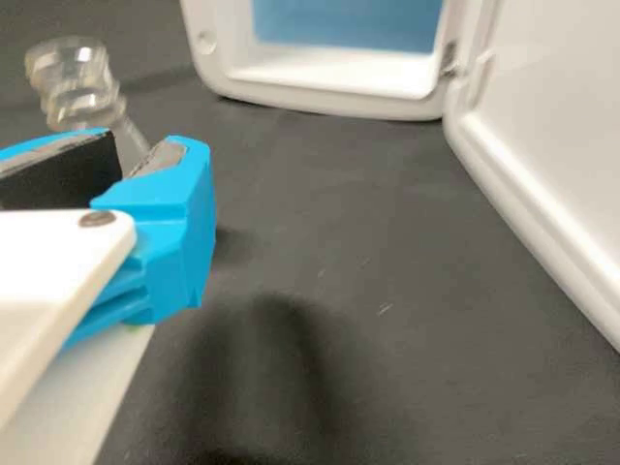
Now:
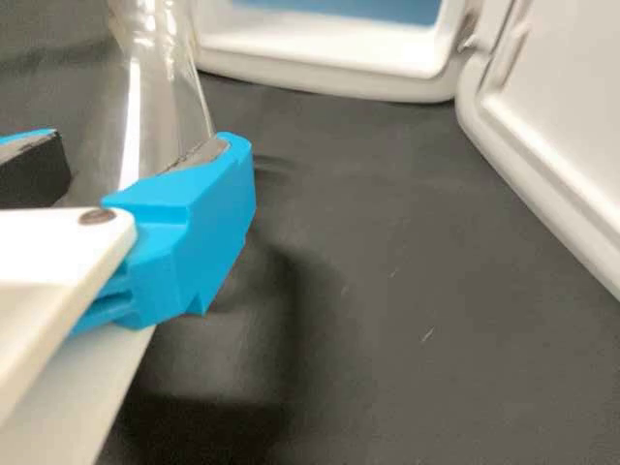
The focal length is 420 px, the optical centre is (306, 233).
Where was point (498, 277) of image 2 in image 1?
[457, 267]
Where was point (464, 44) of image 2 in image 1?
[445, 69]
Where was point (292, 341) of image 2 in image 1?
[276, 311]
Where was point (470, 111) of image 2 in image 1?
[451, 128]
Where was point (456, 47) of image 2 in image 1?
[440, 72]
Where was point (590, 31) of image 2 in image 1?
[535, 58]
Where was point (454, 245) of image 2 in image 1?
[424, 241]
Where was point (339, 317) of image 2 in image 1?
[316, 295]
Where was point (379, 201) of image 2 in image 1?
[365, 205]
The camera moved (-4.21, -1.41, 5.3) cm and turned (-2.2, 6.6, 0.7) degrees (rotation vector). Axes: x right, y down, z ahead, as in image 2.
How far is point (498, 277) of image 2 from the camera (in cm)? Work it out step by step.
In image 1: (457, 267)
Lens distortion: small
Corrected for the turn = (457, 267) rotated by (2.2, -6.6, -0.7) degrees = (404, 248)
Parallax in x = 404 - 498 = -94 px
Pixels from centre = 404 - 306 = 98 px
Depth = (focal length * move right - pixels from centre * move ahead) / parallax = (420 * (-4.21) - 98 * 5.3) / (-94) = (-1768.2 - 519.4) / (-94) = -2287.6 / (-94) = 24.3 cm
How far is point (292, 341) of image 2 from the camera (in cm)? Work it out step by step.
In image 1: (276, 311)
Lens distortion: small
Corrected for the turn = (276, 311) rotated by (2.2, -6.6, -0.7) degrees = (228, 296)
Parallax in x = 228 - 292 = -64 px
Pixels from centre = 228 - 306 = -78 px
Depth = (focal length * move right - pixels from centre * move ahead) / parallax = (420 * (-4.21) - (-78) * 5.3) / (-64) = (-1768.2 - (-413.4)) / (-64) = -1354.8 / (-64) = 21.2 cm
